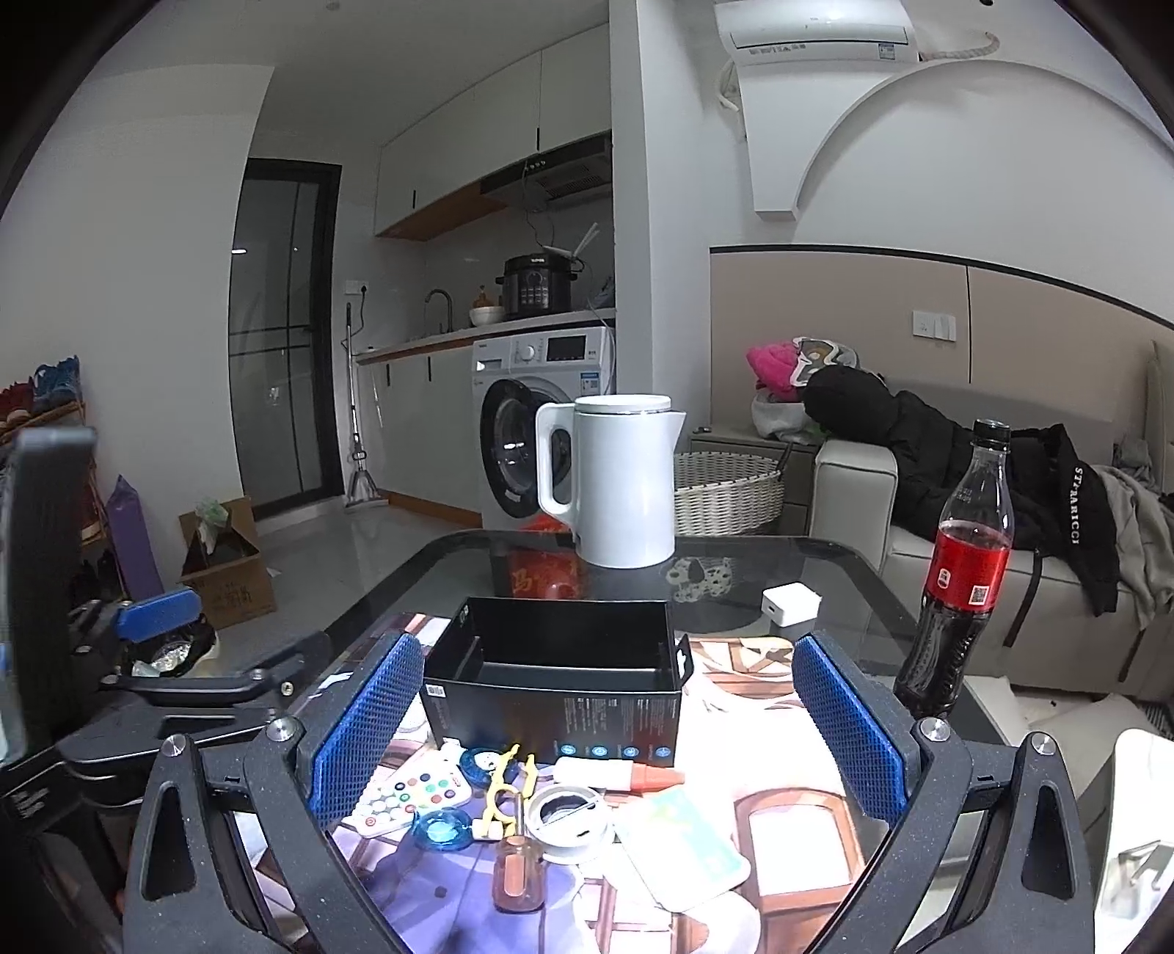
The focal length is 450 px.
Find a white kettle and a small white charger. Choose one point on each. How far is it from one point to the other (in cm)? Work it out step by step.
White kettle: at (624, 481), depth ≈ 58.3 cm
Small white charger: at (789, 605), depth ≈ 45.3 cm
Difference across the image ≈ 22.4 cm
Depth difference = 58.3 − 45.3 = 13.0 cm
Distance = √(difference across the image² + depth difference²) = √(22.4² + 13.0²) = 25.9 cm
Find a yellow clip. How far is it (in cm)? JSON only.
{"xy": [502, 785], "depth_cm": 24.2}
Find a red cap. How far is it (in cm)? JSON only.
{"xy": [656, 778], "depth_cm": 25.2}
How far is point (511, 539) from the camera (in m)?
0.73
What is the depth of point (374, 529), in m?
2.07
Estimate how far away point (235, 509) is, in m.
1.24
